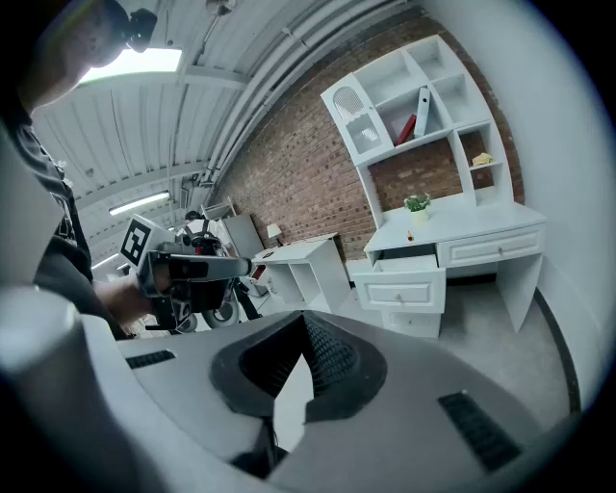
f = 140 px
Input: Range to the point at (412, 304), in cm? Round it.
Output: 51 centimeters.
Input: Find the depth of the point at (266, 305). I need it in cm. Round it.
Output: 211 centimeters.
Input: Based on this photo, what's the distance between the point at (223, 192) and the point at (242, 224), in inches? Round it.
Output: 51 inches.
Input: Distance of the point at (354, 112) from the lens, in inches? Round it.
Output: 31 inches.
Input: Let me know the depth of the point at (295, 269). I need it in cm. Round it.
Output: 150 centimeters.
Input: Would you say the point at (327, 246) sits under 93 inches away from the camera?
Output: Yes.
